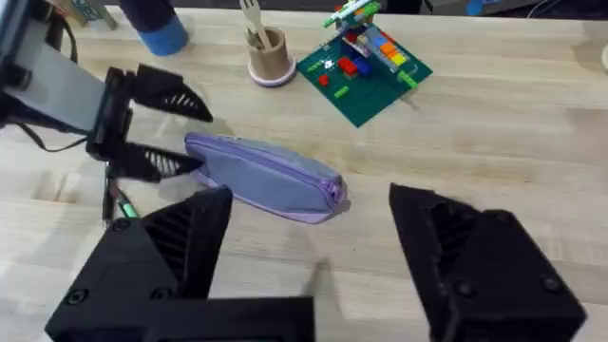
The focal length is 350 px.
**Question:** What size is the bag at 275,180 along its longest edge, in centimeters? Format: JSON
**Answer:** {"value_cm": 21.0}

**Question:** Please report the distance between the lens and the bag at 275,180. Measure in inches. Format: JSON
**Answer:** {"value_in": 16.2}

